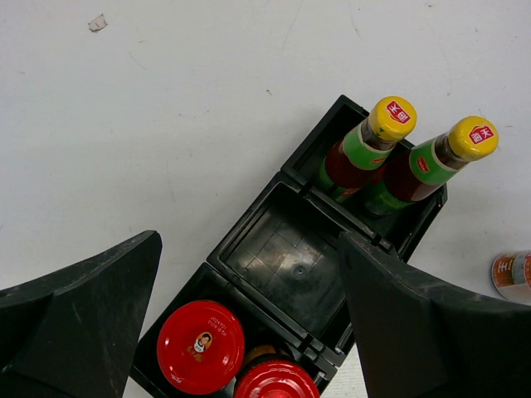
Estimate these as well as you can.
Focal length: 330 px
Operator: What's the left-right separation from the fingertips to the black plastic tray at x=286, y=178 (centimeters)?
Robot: 3.3 right
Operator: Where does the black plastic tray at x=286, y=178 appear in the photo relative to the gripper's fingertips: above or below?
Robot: above
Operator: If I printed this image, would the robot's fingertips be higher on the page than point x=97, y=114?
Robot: no
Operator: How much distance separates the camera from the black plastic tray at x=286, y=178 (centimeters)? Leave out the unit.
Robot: 34.2
